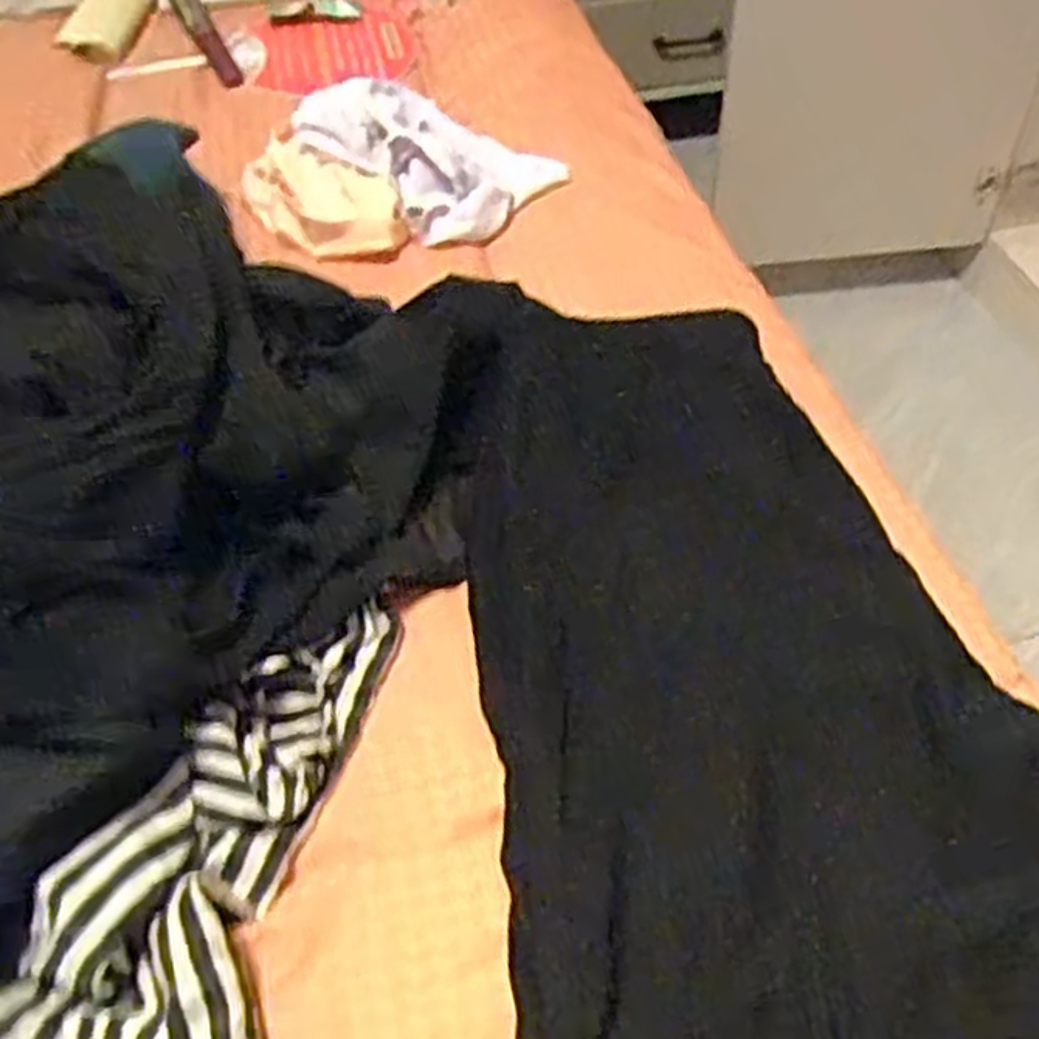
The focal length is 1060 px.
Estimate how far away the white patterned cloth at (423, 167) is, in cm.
92.9
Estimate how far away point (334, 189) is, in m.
0.873
